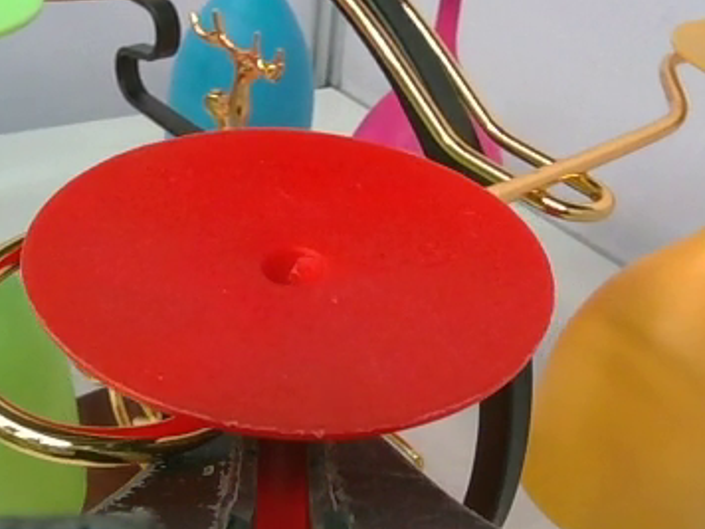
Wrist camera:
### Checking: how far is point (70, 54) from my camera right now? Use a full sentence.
The depth of point (70, 54) is 78.6 centimeters.

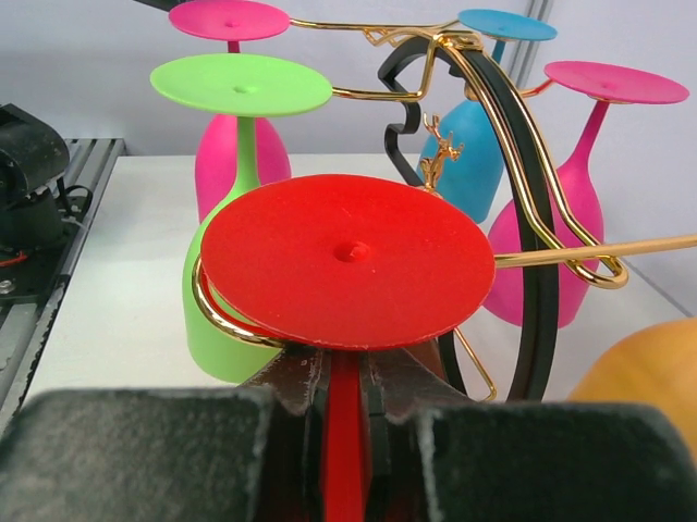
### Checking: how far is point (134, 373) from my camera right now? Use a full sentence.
The depth of point (134, 373) is 37.3 centimeters.

